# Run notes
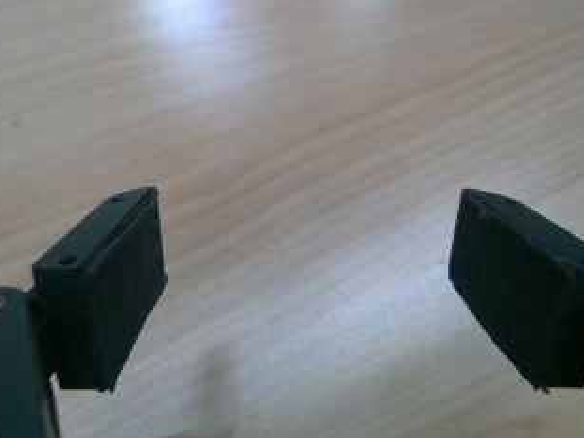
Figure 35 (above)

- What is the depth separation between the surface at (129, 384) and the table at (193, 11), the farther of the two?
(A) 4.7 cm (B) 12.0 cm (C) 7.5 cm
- (B) 12.0 cm
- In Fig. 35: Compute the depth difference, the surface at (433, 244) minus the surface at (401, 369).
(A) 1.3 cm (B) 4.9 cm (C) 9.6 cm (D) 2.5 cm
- (D) 2.5 cm
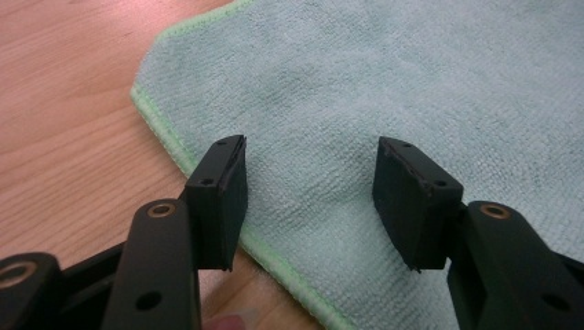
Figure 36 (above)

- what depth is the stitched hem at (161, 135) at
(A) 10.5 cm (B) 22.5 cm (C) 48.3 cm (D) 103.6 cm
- (A) 10.5 cm
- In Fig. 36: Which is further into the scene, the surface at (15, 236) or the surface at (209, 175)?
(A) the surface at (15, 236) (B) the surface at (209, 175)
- (A) the surface at (15, 236)
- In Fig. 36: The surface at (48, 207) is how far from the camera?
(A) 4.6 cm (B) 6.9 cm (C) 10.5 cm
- (C) 10.5 cm
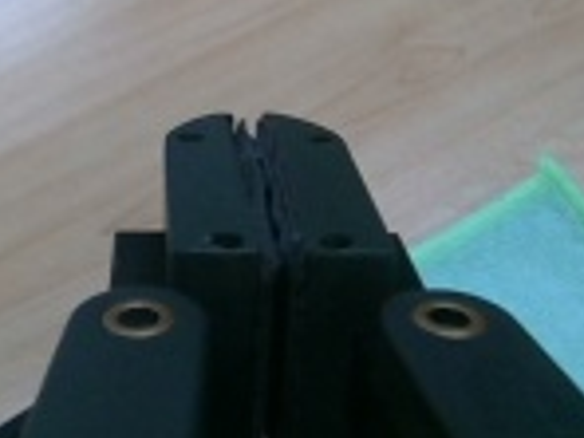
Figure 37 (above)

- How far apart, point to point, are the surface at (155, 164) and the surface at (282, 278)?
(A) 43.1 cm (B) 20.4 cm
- (B) 20.4 cm
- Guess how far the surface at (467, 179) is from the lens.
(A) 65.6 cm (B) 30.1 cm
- (B) 30.1 cm
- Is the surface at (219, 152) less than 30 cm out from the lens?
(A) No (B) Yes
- (B) Yes
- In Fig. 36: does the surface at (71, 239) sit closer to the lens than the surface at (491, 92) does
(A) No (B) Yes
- (B) Yes
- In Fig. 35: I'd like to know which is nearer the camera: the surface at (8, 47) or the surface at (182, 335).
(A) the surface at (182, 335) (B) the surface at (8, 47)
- (A) the surface at (182, 335)
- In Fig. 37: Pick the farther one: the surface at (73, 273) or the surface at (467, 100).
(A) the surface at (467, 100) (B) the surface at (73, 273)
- (A) the surface at (467, 100)
